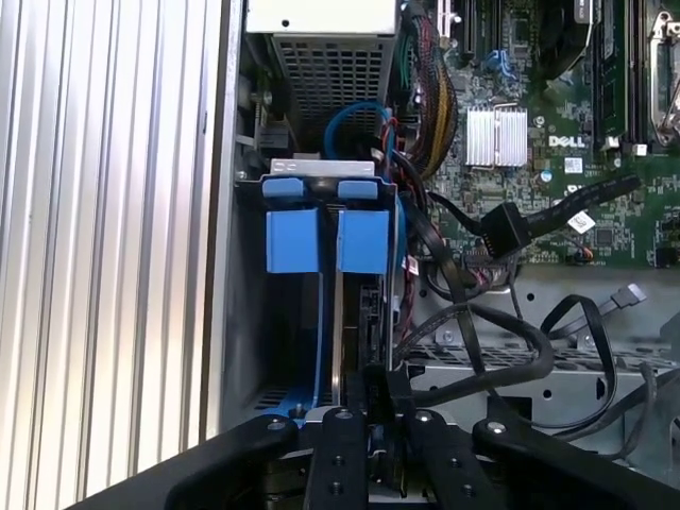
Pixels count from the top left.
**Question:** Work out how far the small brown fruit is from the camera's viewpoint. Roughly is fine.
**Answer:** There isn't a small brown fruit in this view.

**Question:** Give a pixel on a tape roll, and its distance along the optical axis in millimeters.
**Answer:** I can't answer that: there isn't a tape roll in the photo.

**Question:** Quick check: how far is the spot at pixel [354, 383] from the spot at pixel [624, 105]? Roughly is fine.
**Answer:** 274 millimetres

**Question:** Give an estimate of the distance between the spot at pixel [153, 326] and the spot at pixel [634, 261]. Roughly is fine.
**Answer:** 370 millimetres

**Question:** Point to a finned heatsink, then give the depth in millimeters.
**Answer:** [497, 136], 303 millimetres

